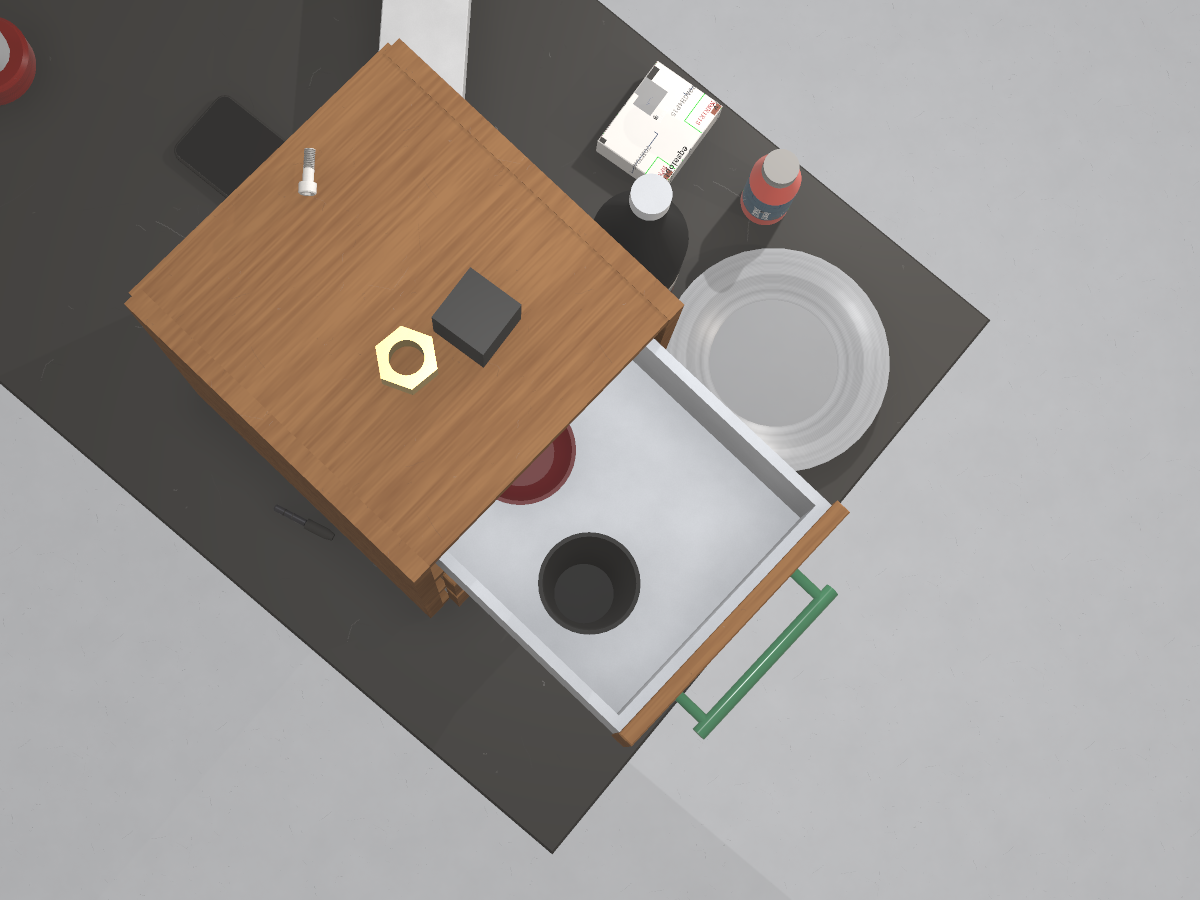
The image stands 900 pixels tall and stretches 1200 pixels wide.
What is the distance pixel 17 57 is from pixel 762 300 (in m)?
0.670

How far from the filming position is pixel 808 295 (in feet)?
5.498

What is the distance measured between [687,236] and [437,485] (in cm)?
31.9

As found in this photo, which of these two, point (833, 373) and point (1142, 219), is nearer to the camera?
point (833, 373)

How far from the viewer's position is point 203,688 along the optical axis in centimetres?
245.7

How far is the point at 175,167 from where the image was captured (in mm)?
1673

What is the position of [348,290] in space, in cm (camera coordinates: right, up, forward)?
(-17.2, 10.9, 132.3)

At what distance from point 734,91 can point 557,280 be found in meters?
1.356

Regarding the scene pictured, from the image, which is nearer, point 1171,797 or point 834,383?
point 834,383

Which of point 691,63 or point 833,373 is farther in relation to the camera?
point 691,63

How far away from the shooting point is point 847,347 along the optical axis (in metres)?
1.671

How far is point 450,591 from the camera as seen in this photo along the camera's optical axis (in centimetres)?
152.4

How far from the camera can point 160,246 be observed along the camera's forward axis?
1661 millimetres

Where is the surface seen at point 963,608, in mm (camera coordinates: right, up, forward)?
(475, -207, 2524)

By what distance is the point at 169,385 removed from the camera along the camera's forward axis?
64.67 inches

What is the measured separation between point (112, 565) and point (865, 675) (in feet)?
3.214

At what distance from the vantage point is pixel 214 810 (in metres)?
2.433

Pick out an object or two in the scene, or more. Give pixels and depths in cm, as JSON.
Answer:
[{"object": "block", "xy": [476, 317], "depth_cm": 128.1}, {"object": "nut", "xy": [398, 342], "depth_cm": 130.0}]
